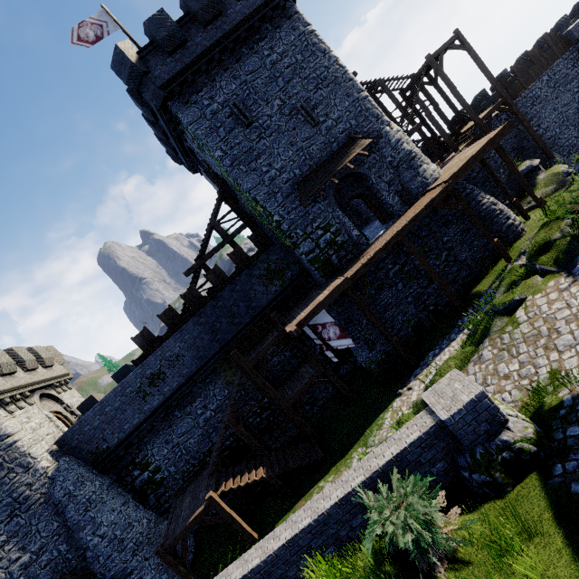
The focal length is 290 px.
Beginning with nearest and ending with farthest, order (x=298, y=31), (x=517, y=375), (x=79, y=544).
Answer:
(x=517, y=375)
(x=79, y=544)
(x=298, y=31)

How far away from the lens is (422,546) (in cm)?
441

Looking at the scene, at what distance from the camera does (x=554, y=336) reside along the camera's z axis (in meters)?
7.99

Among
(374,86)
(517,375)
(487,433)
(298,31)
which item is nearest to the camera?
(487,433)

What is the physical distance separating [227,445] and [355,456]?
30.2 ft

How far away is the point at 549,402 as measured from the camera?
22.0 ft

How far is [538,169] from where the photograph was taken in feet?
70.7

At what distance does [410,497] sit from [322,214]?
15196mm

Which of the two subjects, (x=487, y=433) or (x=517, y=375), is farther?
(x=517, y=375)

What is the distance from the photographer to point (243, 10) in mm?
16391

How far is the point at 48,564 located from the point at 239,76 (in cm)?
2774

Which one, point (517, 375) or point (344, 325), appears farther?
point (344, 325)

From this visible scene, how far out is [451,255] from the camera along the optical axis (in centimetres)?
1783

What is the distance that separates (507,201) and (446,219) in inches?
271

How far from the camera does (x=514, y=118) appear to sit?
2306cm

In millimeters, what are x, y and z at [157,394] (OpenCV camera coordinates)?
(-7993, 6400, 17578)

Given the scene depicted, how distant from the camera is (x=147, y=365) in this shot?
17547 mm

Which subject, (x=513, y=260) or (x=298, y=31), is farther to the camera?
(x=298, y=31)

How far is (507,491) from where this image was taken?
17.5 feet

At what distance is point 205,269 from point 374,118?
1446 cm

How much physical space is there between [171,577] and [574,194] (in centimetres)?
2545

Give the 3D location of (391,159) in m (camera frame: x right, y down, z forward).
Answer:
(6.31, -8.04, 17.94)

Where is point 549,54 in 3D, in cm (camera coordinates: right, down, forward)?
(2096, -1892, 2333)
